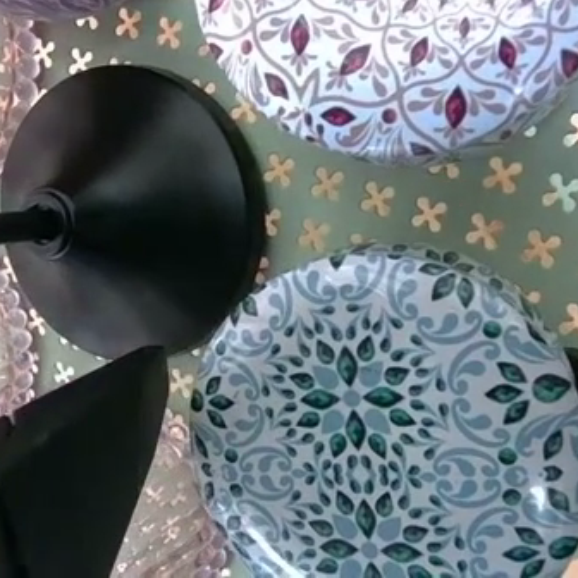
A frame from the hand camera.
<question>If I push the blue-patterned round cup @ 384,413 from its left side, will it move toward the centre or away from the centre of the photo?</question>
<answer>Away from the centre</answer>
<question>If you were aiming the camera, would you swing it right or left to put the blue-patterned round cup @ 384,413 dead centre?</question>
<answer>Right</answer>
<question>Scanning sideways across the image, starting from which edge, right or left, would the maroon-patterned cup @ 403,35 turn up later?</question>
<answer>Left</answer>
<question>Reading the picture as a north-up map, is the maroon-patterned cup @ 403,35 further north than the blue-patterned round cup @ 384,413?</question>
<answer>Yes</answer>
